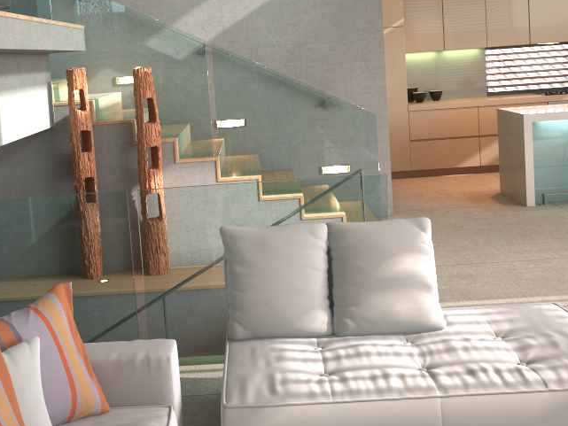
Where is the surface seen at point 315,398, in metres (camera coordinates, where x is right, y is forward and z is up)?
(0.11, 2.94, -0.67)

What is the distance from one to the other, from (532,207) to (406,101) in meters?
2.42

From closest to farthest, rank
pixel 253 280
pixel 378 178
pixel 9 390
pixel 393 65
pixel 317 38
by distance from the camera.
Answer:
pixel 9 390, pixel 253 280, pixel 378 178, pixel 317 38, pixel 393 65

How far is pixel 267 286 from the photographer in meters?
3.50

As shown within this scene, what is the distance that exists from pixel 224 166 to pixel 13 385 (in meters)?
3.93

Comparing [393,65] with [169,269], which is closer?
[169,269]

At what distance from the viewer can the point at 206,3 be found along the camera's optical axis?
7.28 m

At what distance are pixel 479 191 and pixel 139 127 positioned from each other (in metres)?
4.28

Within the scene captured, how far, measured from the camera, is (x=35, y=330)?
271cm

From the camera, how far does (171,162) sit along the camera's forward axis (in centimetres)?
615

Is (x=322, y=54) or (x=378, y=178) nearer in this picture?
(x=378, y=178)

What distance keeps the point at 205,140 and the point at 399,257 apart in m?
3.01

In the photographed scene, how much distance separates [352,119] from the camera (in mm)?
6237

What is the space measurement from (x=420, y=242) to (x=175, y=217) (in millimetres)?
1332

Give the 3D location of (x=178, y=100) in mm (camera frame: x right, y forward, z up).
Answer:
(-838, 6145, 892)

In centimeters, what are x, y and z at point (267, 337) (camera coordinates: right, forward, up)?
(-8, 357, -55)

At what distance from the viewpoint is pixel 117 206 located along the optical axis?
4148mm

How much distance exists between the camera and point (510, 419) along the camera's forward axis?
2.96 m

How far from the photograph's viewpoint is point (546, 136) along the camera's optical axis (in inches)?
309

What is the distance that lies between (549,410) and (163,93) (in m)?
4.04

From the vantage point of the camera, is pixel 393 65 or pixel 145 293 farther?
pixel 393 65

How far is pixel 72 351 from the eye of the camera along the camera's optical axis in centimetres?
280

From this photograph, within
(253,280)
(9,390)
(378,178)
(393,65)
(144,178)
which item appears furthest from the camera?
(393,65)
